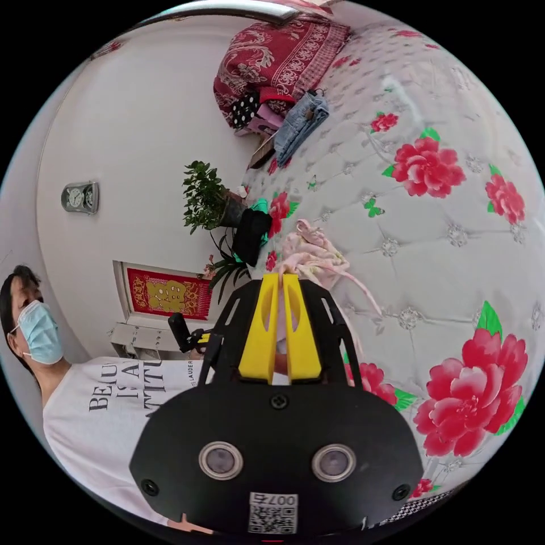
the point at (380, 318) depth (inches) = 9.1
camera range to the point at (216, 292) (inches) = 79.6
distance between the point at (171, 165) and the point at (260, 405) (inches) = 61.3
